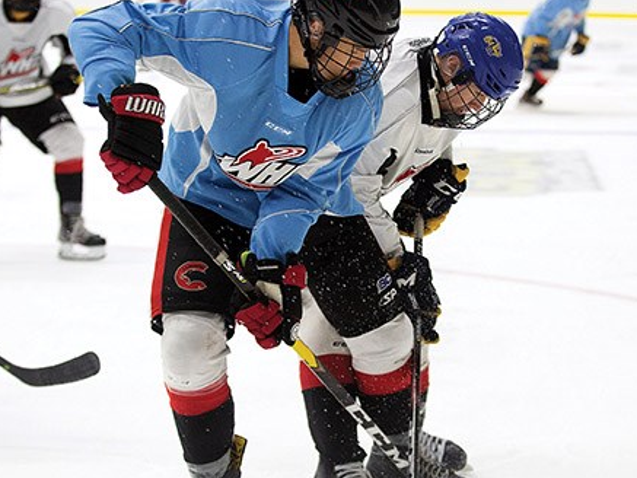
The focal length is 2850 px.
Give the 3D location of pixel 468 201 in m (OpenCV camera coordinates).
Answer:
(0.57, -0.14, 10.83)

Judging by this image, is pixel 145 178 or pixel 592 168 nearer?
pixel 145 178

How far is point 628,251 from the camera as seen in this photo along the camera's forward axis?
9169 mm

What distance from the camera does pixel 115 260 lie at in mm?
9164

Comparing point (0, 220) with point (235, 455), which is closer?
point (235, 455)

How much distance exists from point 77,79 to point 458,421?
3.21 metres

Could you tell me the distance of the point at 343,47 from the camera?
4.06m

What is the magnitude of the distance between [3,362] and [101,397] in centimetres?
31

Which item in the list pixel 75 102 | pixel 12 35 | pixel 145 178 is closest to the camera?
pixel 145 178

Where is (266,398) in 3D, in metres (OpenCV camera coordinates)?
(-0.12, 0.35, 6.32)

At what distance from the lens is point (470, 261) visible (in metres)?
9.02

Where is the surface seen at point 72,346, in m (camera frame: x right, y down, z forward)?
(-0.62, 0.27, 7.23)

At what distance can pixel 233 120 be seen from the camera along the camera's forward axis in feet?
14.1

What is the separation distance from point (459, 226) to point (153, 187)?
594 centimetres

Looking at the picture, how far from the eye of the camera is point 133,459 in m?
5.55

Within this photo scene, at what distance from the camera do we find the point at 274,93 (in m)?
4.24

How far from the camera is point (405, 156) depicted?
4914mm

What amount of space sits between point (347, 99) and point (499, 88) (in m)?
0.36

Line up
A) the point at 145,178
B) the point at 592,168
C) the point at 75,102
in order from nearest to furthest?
the point at 145,178 → the point at 592,168 → the point at 75,102

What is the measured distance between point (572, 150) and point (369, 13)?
31.3ft

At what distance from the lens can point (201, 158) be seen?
4507 mm

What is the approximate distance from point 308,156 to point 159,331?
0.38 metres
